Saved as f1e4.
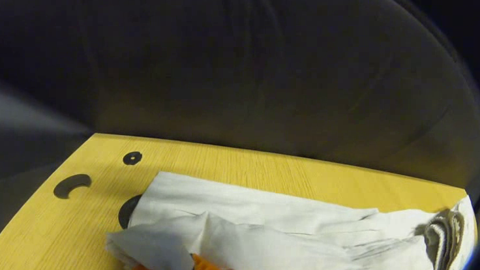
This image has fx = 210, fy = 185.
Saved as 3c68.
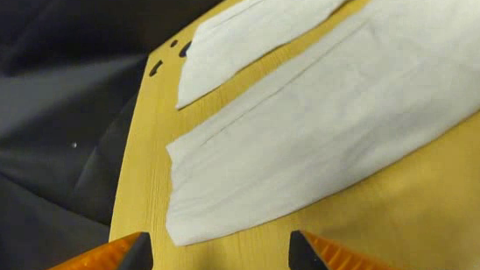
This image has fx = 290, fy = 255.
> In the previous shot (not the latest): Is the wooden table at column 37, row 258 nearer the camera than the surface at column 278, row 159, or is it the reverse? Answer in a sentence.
When the wooden table at column 37, row 258 and the surface at column 278, row 159 are compared by distance to the camera, the closer is the wooden table at column 37, row 258.
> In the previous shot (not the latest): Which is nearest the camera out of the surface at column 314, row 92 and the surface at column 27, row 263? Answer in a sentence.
Of the surface at column 314, row 92 and the surface at column 27, row 263, the lower depth value goes to the surface at column 27, row 263.
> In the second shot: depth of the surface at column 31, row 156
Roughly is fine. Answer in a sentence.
The surface at column 31, row 156 appears at a camera distance of 51 cm.
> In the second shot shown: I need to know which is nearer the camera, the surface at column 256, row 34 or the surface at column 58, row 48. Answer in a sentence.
Between the surface at column 256, row 34 and the surface at column 58, row 48, the one that comes first in depth is the surface at column 256, row 34.
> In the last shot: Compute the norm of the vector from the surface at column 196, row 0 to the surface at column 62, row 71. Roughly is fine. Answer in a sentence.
The estimated distance from the surface at column 62, row 71 to the surface at column 196, row 0 is 36 cm.
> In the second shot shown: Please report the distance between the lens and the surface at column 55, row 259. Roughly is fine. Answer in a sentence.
The camera sees the surface at column 55, row 259 at a depth of 49 cm.
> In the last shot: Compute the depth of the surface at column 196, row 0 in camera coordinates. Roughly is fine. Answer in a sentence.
The camera sees the surface at column 196, row 0 at a depth of 52 cm.
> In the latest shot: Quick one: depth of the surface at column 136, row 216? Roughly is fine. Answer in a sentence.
From the lens, the surface at column 136, row 216 is about 30 cm away.
